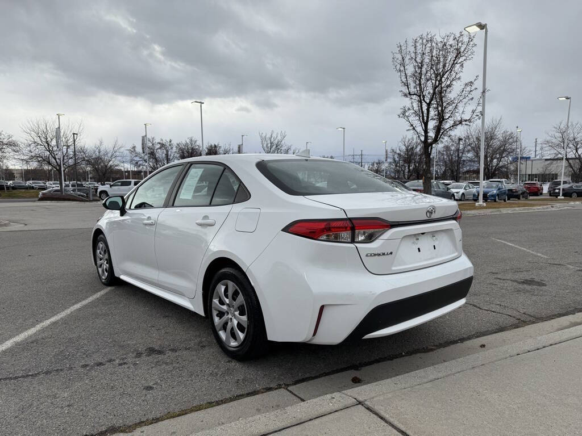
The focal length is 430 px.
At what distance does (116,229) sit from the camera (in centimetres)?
503

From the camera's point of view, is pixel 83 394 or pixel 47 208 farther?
pixel 47 208

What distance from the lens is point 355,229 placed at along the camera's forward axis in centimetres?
276

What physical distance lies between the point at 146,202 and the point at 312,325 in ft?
8.66

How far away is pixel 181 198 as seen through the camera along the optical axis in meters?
4.04

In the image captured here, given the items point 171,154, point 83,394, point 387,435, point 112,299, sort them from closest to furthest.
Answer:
point 387,435
point 83,394
point 112,299
point 171,154

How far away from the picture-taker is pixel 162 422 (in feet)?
8.23

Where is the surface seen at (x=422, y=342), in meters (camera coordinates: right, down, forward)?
(1.12, 1.06, 3.71)

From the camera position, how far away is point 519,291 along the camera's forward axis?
209 inches

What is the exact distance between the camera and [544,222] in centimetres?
1395

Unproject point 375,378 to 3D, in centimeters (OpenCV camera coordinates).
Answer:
(59, 113, 305)

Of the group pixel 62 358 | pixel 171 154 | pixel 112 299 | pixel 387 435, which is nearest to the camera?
pixel 387 435

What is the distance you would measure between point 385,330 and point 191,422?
130 cm

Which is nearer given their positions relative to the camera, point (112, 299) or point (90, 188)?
point (112, 299)

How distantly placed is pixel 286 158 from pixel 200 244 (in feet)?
3.60

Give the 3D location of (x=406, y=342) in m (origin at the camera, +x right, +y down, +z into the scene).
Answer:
(0.98, 1.06, 3.71)

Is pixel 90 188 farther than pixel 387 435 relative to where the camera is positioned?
Yes

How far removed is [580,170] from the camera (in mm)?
52250

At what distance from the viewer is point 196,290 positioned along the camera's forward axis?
3633 mm

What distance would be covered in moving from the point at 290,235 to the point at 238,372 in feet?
3.69

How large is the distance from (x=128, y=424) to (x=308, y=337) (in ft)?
3.83

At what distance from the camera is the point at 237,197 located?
339 cm

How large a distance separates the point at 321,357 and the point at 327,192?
1.31m
